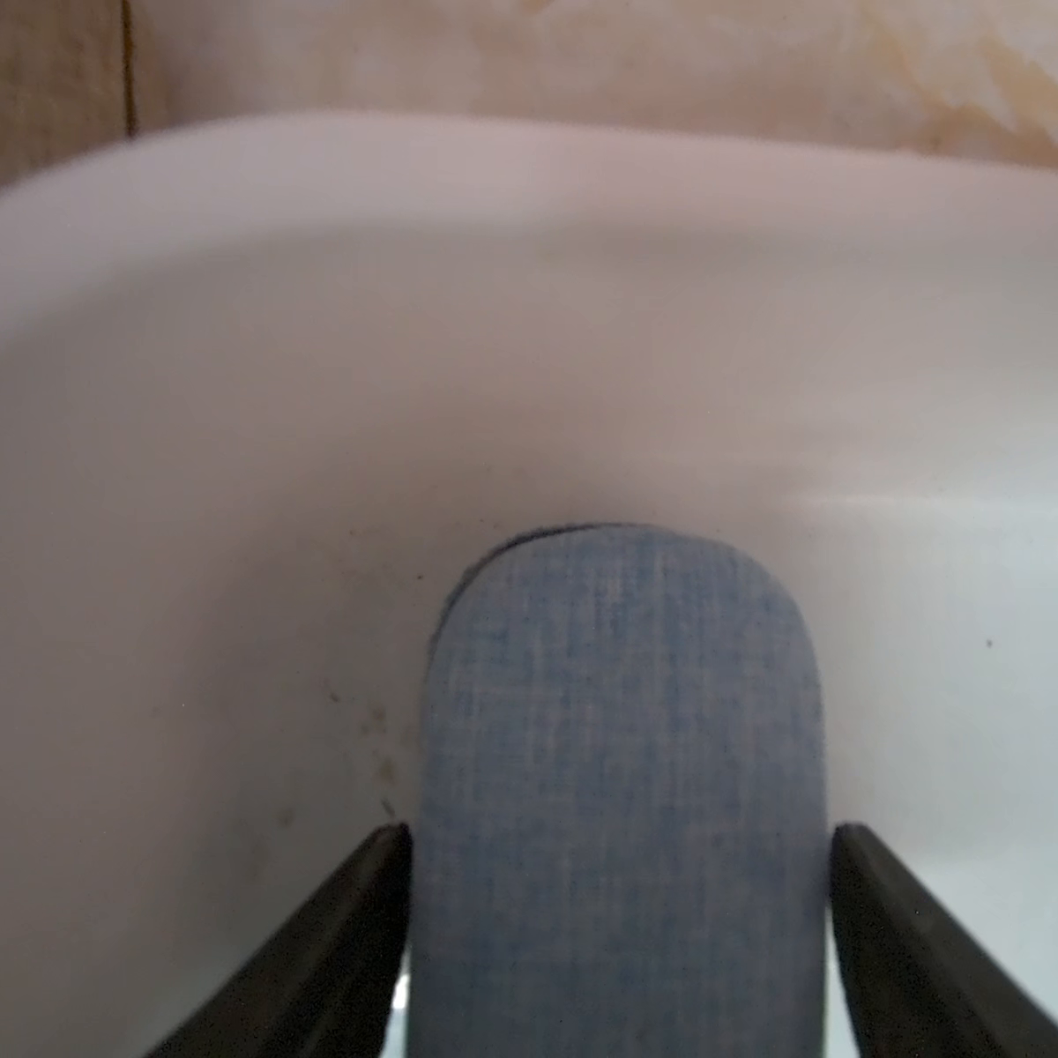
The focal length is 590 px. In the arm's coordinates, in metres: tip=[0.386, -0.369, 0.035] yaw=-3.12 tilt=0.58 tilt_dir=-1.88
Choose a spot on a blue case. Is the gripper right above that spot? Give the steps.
Blue case: pixel (622, 733)
Where the gripper would land: (611, 859)
Offset right in the image ≈ -0.003 m
Offset up in the image ≈ 0.022 m
Image right, in the arm's axes = (cos(yaw), sin(yaw)) = (cos(-3.12), sin(-3.12)) = (-1.000, -0.022)
Image up, in the arm's axes = (-sin(yaw), cos(yaw)) = (0.022, -1.000)
Move = offset right × image right + offset up × image up = -0.003 × (-1.000, -0.022) + 0.022 × (0.022, -1.000) = (0.003, -0.022) m
New position = tip + move = (0.386, -0.369) + (0.003, -0.022) = (0.389, -0.391) m
Distance to move = √(0.003² + (-0.022)²) = 0.022 m
Lined up (within 0.02 m)? 0.022 ≥ 0.02, so no
